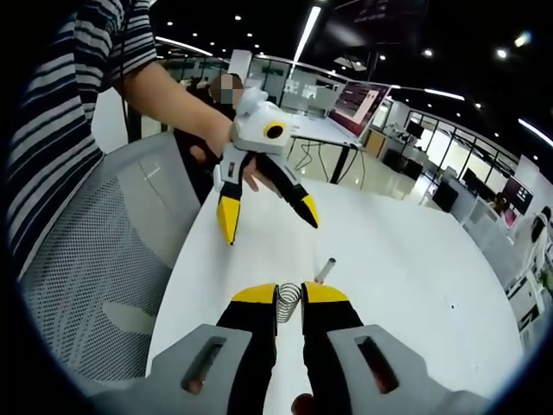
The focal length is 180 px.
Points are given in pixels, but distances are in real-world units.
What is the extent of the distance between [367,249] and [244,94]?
1.258 feet

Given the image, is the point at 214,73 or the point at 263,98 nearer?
the point at 263,98

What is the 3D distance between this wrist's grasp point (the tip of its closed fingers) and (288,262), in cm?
18.3

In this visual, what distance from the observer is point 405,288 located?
295mm

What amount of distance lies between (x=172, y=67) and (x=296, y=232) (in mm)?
6377

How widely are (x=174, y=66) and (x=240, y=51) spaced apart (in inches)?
83.70

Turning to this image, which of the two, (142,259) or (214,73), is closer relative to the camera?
(142,259)

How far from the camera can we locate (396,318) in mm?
233

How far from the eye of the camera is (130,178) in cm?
20.0

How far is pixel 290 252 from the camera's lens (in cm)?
32.6

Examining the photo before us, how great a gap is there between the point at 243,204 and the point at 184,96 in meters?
0.263

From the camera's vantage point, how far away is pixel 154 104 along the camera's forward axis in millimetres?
205

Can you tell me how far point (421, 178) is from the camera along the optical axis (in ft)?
13.870

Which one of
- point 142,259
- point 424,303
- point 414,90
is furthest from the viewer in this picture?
point 414,90

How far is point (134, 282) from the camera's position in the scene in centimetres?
17.4

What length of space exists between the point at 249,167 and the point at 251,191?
17.7 centimetres

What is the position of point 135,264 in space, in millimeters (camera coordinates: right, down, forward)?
(-211, 83, 187)

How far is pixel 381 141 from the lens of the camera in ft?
13.687

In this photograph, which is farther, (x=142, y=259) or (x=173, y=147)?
(x=173, y=147)

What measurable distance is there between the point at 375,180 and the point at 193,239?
11.196 ft

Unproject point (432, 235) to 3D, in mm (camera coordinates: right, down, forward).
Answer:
(543, 110, 501)

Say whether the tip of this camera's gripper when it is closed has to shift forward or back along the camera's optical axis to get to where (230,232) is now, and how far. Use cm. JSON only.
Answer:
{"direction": "forward", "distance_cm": 5.1}

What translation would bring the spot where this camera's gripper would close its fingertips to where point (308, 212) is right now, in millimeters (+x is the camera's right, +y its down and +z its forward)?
(33, -52, 139)

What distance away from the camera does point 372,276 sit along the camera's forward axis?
1.026 ft

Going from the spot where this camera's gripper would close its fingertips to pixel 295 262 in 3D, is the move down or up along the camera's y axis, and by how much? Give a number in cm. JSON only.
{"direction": "down", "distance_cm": 3.7}

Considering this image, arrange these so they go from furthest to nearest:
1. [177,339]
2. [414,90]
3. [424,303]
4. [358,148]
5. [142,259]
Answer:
[414,90]
[358,148]
[424,303]
[142,259]
[177,339]

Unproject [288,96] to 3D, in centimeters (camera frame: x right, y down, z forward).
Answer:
(12.8, -307.3, 452.3)
